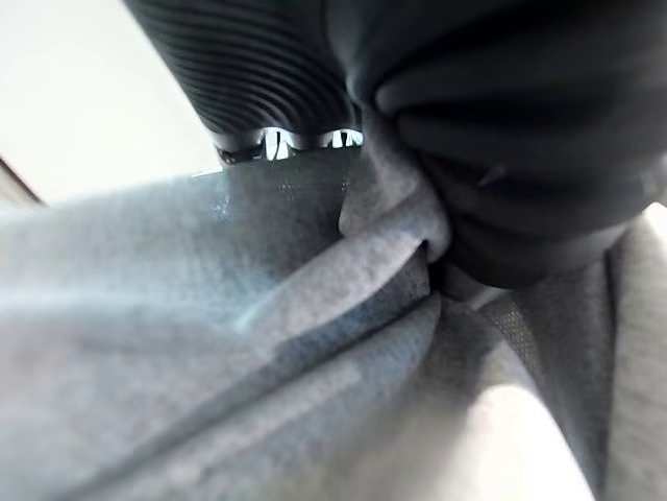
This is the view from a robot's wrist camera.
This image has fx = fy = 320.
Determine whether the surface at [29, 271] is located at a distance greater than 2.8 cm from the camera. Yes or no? yes
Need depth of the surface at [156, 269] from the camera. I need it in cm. 7.2 cm
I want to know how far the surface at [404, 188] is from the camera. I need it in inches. 2.7 in
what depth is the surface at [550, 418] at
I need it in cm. 6.9 cm
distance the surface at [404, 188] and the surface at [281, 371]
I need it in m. 0.045 m
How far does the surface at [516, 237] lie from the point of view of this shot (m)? 0.066 m
